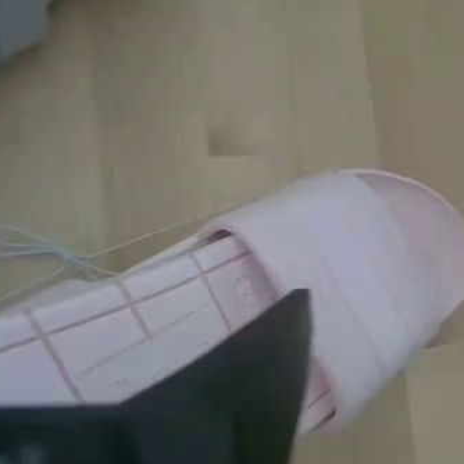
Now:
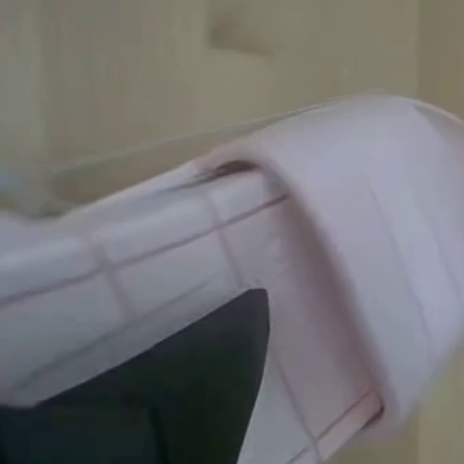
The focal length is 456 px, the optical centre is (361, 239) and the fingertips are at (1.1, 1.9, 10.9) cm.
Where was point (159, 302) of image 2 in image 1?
[165, 323]
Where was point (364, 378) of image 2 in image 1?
[321, 382]
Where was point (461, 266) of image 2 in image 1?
[406, 293]
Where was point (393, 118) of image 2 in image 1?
[335, 186]
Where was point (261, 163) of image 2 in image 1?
[232, 230]
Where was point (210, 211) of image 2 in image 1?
[196, 264]
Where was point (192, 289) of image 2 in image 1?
[186, 315]
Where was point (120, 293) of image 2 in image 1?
[140, 318]
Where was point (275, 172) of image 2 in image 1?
[239, 236]
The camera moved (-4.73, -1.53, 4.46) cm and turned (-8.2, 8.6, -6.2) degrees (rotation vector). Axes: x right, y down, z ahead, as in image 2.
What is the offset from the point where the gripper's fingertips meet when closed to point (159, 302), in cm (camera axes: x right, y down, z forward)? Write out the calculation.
Match in image 1: (165, 323)
Lens distortion: small
Corrected for the turn = (165, 323) rotated by (8.2, -8.6, 6.2) degrees = (76, 234)
Shift in x = 76 - 159 = -83 px
Pixels from centre = 76 - 361 = -285 px
Depth = (focal length · move right - pixels from centre · move ahead) / shift = (456 · (-4.73) - (-285) · 4.46) / (-83) = (-2156.88 - (-1271.1)) / (-83) = -885.78 / (-83) = 10.7 cm
Right of the camera = (x - centre x) · depth / focal length = (159 - 361) · 10.7 / 456 = -4.7 cm
Down from the camera = (y - centre y) · depth / focal length = (302 - 239) · 10.7 / 456 = 1.5 cm
From the fingertips = (right, down, depth) - fingertips = (-4.7, 1.5, 10.7) - (1.1, 1.9, 10.9) = (-5.8, -0.4, -0.2) cm
Is that point where the fingertips would close? no
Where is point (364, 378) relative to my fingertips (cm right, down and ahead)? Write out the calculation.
Match in image 1: (321, 382)
Lens distortion: small
Corrected for the turn = (321, 382) rotated by (8.2, -8.6, 6.2) degrees = (241, 307)
Shift in x = 241 - 364 = -123 px
Pixels from centre = 241 - 361 = -120 px
Depth = (focal length · move right - pixels from centre · move ahead) / shift = (456 · (-4.73) - (-120) · 4.46) / (-123) = (-2156.88 - (-535.2)) / (-123) = -1621.68 / (-123) = 13.2 cm
Right of the camera = (x - centre x) · depth / focal length = (364 - 361) · 13.2 / 456 = 0.1 cm
Down from the camera = (y - centre y) · depth / focal length = (378 - 239) · 13.2 / 456 = 4.0 cm
From the fingertips = (right, down, depth) - fingertips = (0.1, 4.0, 13.2) - (1.1, 1.9, 10.9) = (-1.0, 2.1, 2.3) cm
Is that point where the fingertips would close? no
